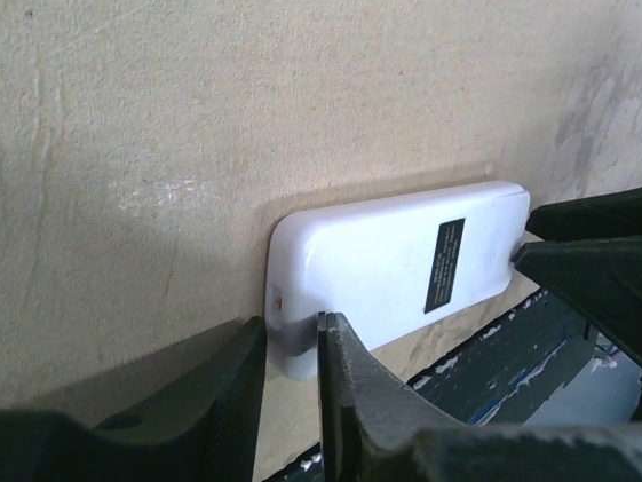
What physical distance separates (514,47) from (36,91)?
0.621 ft

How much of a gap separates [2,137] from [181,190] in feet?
0.130

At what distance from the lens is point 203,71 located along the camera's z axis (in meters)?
0.116

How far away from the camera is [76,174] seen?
4.08 inches

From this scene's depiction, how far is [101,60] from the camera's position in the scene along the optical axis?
3.94 inches

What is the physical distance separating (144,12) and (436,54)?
0.108m

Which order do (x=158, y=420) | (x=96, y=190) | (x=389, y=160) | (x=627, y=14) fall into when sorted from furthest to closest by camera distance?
(x=627, y=14), (x=389, y=160), (x=96, y=190), (x=158, y=420)

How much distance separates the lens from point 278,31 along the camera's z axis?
0.417 ft

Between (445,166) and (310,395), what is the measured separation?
0.106 m

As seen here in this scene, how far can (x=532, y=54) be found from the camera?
8.79 inches

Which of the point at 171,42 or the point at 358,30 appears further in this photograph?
the point at 358,30

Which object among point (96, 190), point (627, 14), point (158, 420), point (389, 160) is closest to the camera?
point (158, 420)

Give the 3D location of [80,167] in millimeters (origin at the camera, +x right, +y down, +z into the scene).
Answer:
(-51, -15, 104)

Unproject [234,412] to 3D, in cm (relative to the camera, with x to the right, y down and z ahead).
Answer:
(-1.4, 2.7, 7.7)

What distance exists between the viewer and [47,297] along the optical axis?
0.107 meters

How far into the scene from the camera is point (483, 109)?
0.683 ft

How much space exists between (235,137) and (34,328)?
0.212 ft

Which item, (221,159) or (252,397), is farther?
(221,159)

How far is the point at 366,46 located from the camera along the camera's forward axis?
0.493 ft

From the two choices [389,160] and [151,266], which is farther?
[389,160]

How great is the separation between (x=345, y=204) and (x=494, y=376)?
19.8 centimetres

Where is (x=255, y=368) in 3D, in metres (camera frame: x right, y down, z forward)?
(-0.013, 0.026, 0.099)

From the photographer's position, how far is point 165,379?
13.6 centimetres
